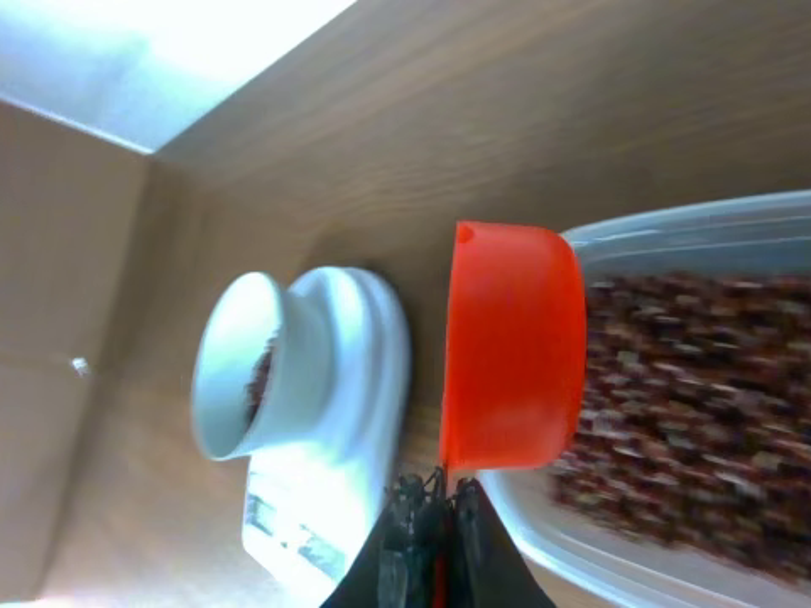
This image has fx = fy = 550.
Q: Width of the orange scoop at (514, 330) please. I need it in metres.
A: 0.028 m
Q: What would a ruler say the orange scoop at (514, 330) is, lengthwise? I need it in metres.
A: 0.051 m
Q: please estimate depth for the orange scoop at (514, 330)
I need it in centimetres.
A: 10.8 cm
